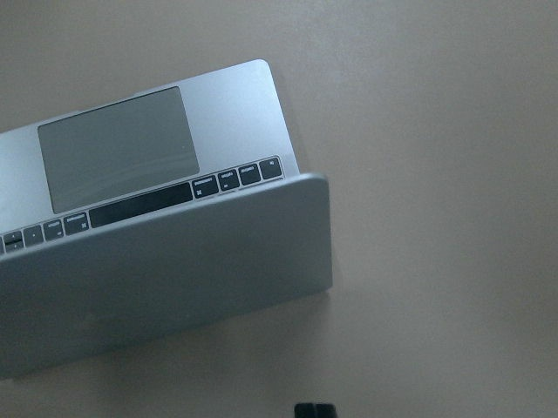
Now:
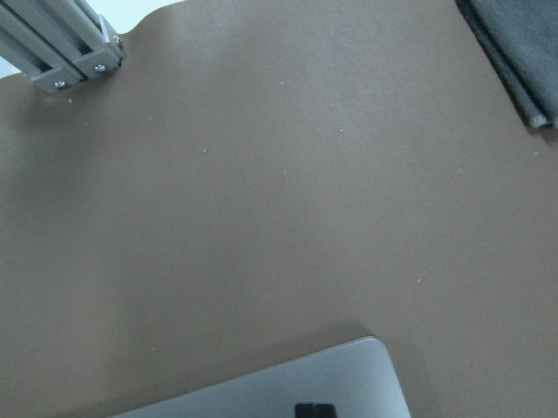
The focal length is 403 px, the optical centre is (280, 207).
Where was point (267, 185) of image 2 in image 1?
out of view
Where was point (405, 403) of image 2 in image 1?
[278, 101]
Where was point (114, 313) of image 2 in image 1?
[82, 52]
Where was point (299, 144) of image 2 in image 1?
out of view
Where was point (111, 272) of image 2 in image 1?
[80, 24]
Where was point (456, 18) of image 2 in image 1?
out of view
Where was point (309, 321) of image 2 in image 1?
[220, 56]
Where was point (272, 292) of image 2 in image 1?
[196, 38]
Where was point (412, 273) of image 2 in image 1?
[293, 26]
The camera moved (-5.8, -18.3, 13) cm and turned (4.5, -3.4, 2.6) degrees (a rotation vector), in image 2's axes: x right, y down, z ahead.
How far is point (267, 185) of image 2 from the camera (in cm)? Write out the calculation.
Same point in image 1: out of view, so can't triangulate
Estimated depth ≈ 28.4 cm
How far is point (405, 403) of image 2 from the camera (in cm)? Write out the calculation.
Same point in image 1: (278, 101)
Lens distortion: small
With the camera's turn undone = (278, 101) rotated by (-4.5, 3.4, -2.6) degrees = (298, 134)
Shift in y = 134 − 403 = -269 px
Pixels from centre = 134 − 207 = -73 px
Depth = (focal length × move down − pixels from centre × move ahead) / shift = (403 × (-18.3) − (-73) × 13) / (-269) = (-7374.9 − (-949)) / (-269) = -6425.9 / (-269) = 23.9 cm
